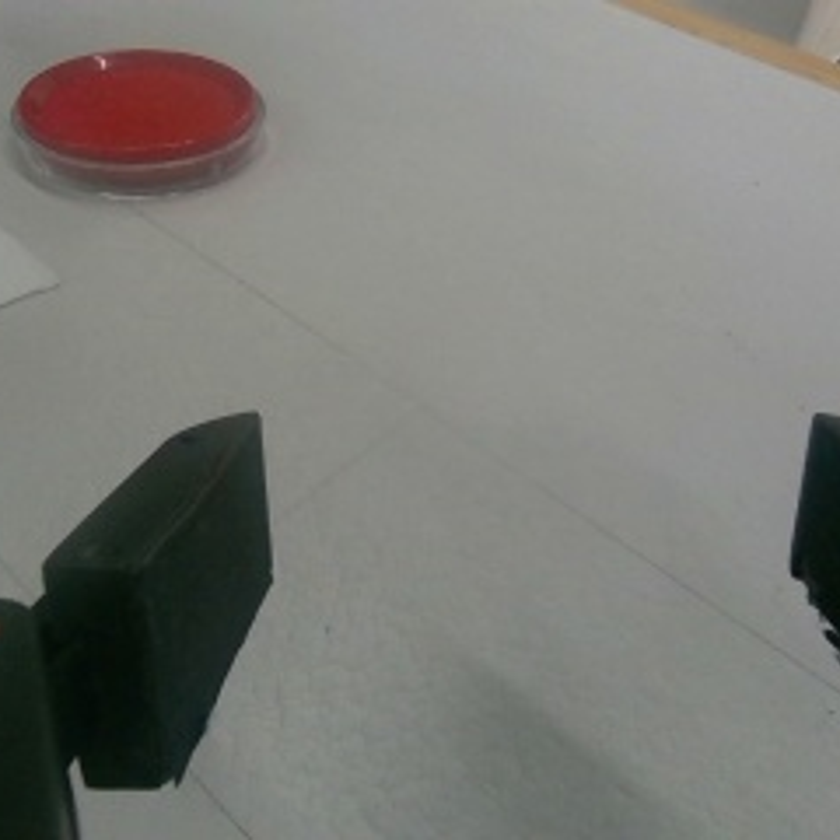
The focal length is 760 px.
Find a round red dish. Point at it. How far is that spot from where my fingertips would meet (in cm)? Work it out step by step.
Where the fingertips would meet: pixel (524, 463), depth ≈ 11.2 cm
Round red dish: pixel (138, 120), depth ≈ 24.8 cm
Ahead = object depth − fingertip depth = 24.8 − 11.2 = 13.6 cm
Right of the fingertips ≈ -11.6 cm
Down from the fingertips ≈ -10.4 cm
Straight-line distance = √(ahead² + right² + down²) = √(13.6² + (-11.6)² + (-10.4)²) = 20.7 cm
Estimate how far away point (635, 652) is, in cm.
15.2
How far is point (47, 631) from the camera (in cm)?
6.4
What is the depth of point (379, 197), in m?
0.255
